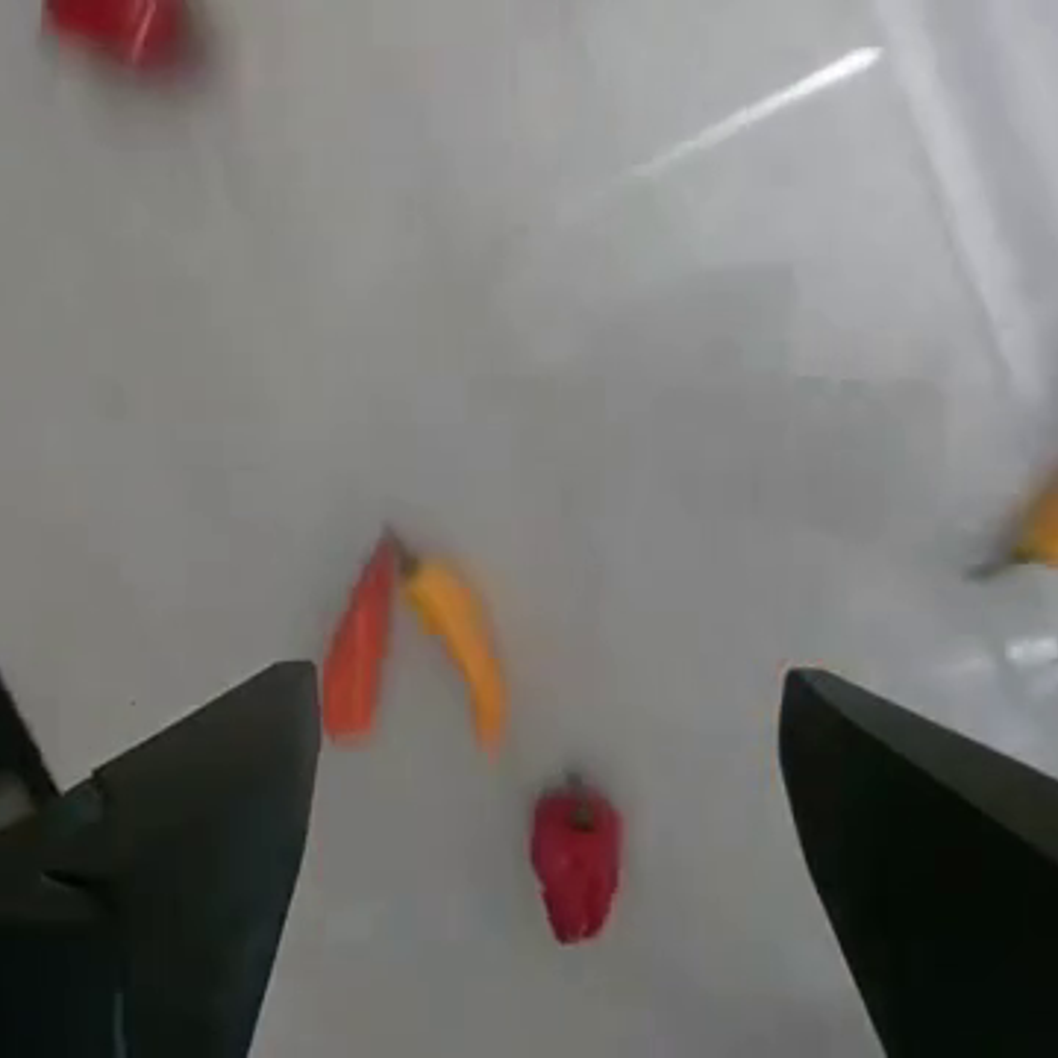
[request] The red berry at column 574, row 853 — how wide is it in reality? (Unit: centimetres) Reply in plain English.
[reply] The span of the red berry at column 574, row 853 from edge to edge is 2.2 cm.
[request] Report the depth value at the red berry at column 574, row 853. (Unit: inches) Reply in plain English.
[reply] The depth of the red berry at column 574, row 853 is 9.5 in.
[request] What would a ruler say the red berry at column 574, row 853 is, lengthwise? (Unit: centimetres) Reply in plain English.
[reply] In real life, the red berry at column 574, row 853 is about 4.1 cm long.
